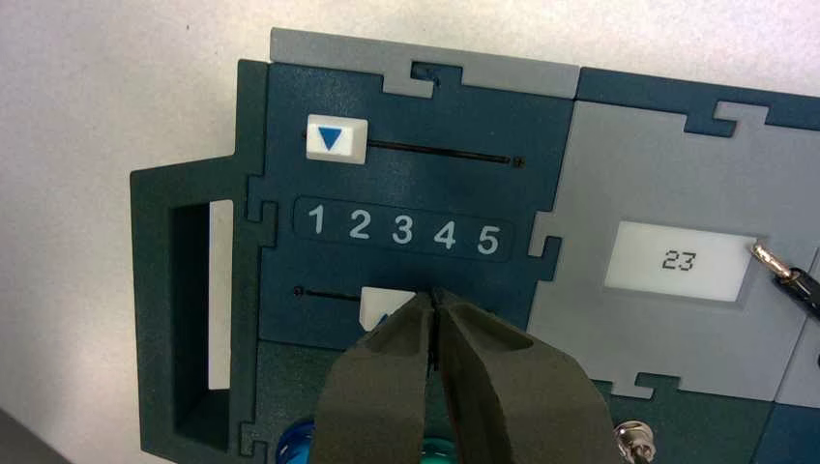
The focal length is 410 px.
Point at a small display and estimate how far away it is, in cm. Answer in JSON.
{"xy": [670, 260], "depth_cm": 14.6}
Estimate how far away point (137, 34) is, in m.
0.215
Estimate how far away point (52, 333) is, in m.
0.257
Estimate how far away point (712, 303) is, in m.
0.149
